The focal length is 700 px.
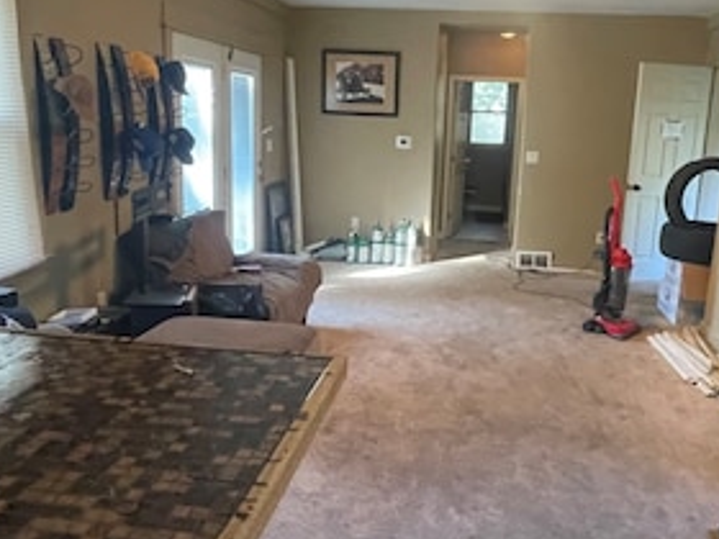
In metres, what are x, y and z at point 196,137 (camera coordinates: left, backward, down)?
(1.11, -4.96, -0.93)

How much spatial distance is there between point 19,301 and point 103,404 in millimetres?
2189

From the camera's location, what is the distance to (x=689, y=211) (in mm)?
5815

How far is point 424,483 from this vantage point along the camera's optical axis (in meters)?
2.76

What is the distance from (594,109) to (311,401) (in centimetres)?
578

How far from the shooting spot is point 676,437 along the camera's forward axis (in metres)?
3.13

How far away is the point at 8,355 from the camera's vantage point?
1310mm

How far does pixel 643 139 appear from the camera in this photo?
18.9ft

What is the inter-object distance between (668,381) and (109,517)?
3.65 meters

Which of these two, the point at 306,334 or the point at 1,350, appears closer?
the point at 1,350

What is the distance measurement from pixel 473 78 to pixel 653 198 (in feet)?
7.27

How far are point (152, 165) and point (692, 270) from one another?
145 inches

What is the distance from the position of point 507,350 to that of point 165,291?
2.05 metres

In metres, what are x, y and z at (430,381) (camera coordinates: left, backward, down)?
(-0.40, -3.81, 0.61)

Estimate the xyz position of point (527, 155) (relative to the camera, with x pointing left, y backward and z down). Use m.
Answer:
(-1.58, -6.36, -1.07)

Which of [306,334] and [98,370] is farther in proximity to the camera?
[306,334]

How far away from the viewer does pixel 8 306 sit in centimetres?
271

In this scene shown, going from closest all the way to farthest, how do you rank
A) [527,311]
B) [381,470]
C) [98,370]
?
[98,370] < [381,470] < [527,311]

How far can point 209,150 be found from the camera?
515cm

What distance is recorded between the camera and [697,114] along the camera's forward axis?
5.65 m

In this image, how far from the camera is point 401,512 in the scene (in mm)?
2564

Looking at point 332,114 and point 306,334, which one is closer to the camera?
point 306,334

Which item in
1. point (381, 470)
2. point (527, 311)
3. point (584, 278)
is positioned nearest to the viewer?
point (381, 470)
